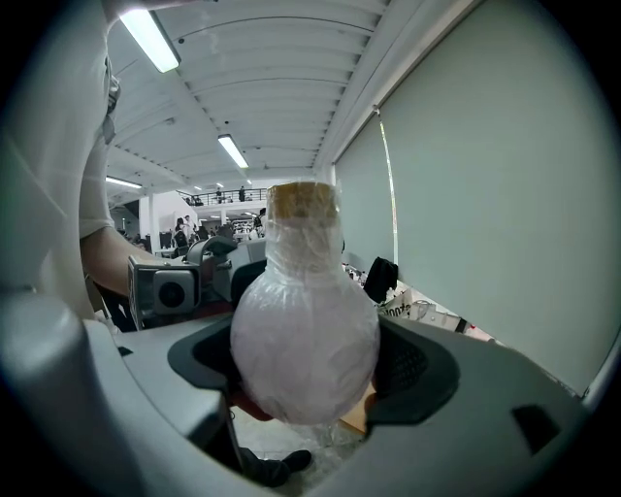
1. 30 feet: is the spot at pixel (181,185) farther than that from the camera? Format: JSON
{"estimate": false}
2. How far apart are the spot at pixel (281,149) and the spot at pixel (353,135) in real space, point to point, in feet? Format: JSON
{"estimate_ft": 5.6}
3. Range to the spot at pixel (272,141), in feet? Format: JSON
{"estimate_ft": 8.4}
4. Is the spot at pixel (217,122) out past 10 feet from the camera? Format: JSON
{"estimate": false}
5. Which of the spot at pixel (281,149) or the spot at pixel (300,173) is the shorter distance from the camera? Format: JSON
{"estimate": "spot at pixel (281,149)"}
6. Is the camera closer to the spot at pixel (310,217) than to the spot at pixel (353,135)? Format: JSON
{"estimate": true}
